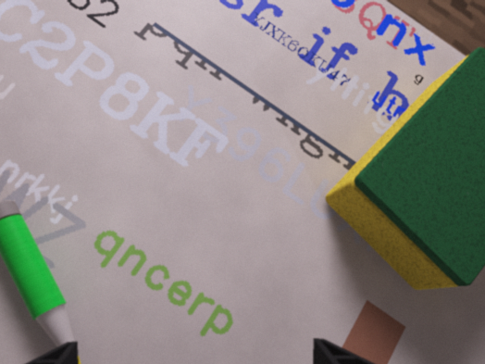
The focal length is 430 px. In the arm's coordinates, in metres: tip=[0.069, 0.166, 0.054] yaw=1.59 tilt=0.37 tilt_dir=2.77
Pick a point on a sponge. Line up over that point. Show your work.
Sponge: at (431, 182)
Where the gripper would land: (181, 344)
Offset right in the image ≈ 0.118 m
Offset up in the image ≈ 0.076 m
Image right, in the arm's axes = (cos(yaw), sin(yaw)) = (cos(1.59), sin(1.59)) = (-0.019, 1.000)
Image up, in the arm's axes = (-sin(yaw), cos(yaw)) = (-1.000, -0.019)
Move = offset right × image right + offset up × image up = 0.118 × (-0.019, 1.000) + 0.076 × (-1.000, -0.019) = (-0.078, 0.117) m
Target = tip + move = (0.069, 0.166) + (-0.078, 0.117) = (-0.009, 0.283) m
Length of the move = √((-0.078)² + 0.117²) = 0.141 m
Lined up to begin with (within 0.02 m)? 0.141 ≥ 0.02, so no
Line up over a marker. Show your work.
Marker: at (29, 271)
Where the gripper would land: (181, 344)
Offset right in the image ≈ -0.070 m
Offset up in the image ≈ 0.034 m
Image right, in the arm's axes = (cos(yaw), sin(yaw)) = (cos(1.59), sin(1.59)) = (-0.019, 1.000)
Image up, in the arm's axes = (-sin(yaw), cos(yaw)) = (-1.000, -0.019)
Move = offset right × image right + offset up × image up = -0.070 × (-0.019, 1.000) + 0.034 × (-1.000, -0.019) = (-0.033, -0.071) m
Target = tip + move = (0.069, 0.166) + (-0.033, -0.071) = (0.036, 0.095) m
Length of the move = √((-0.033)² + (-0.071)²) = 0.078 m
Lined up to begin with (within 0.02 m)? 0.078 ≥ 0.02, so no
